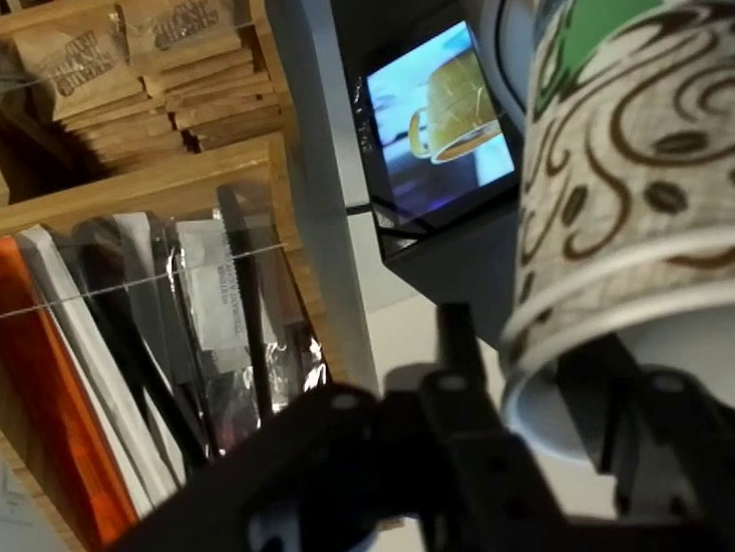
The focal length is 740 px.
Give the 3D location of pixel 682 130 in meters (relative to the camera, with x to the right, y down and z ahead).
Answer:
(0.057, -0.026, 0.133)

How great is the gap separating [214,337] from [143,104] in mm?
149

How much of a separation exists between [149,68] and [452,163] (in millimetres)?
179

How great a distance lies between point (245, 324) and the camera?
1.179 ft

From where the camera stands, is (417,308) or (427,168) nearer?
(427,168)

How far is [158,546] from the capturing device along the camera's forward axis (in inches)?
3.48

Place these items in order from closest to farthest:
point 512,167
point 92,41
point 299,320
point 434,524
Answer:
1. point 434,524
2. point 512,167
3. point 299,320
4. point 92,41

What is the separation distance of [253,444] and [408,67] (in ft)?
0.92

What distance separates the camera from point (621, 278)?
0.398 feet

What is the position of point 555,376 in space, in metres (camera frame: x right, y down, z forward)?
(0.039, 0.021, 0.154)

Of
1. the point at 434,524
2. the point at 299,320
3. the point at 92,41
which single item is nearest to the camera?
the point at 434,524

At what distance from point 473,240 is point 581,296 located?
19.0 cm

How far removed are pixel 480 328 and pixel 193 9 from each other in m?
0.23

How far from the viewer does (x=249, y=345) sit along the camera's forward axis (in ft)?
1.19

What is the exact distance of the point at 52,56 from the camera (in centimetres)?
40.8

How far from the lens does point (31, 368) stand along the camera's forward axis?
35.7cm

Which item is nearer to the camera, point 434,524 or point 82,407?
point 434,524

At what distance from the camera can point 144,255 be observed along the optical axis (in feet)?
1.14

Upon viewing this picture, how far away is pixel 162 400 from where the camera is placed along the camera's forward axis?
1.195 ft

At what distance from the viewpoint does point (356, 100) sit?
367 mm

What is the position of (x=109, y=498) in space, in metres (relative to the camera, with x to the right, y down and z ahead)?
(-0.133, 0.115, 0.383)

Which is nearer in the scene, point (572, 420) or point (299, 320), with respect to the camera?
point (572, 420)

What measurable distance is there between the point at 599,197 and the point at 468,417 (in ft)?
0.16
